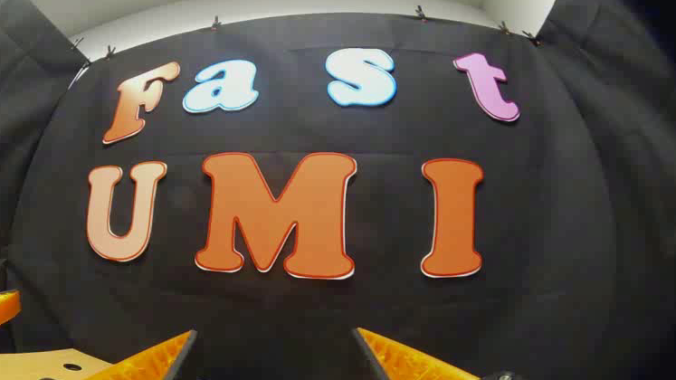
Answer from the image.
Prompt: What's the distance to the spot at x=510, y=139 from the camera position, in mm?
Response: 728 mm

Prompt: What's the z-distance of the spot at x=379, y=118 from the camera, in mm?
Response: 738 mm

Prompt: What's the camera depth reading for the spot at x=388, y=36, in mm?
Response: 864 mm

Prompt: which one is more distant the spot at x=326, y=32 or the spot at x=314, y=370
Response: the spot at x=326, y=32

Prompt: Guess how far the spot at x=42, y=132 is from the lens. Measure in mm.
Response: 675 mm

